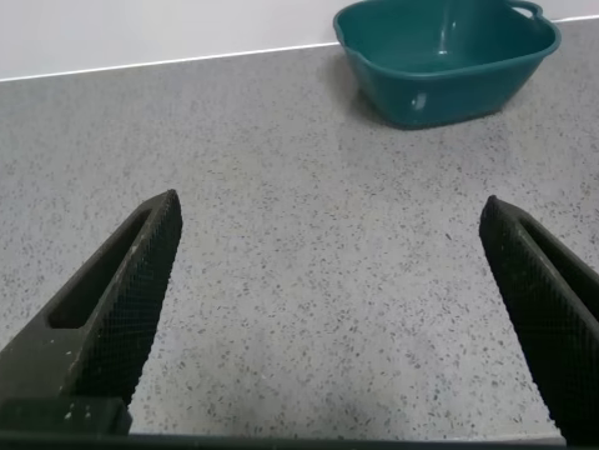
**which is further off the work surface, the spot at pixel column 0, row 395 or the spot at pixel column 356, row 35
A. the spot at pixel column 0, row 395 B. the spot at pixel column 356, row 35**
A.

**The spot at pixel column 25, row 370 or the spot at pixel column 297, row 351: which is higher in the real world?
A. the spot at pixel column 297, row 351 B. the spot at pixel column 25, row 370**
B.

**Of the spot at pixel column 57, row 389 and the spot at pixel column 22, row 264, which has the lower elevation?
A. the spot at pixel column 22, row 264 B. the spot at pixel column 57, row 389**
A.

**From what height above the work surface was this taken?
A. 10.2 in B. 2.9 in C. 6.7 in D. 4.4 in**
A.

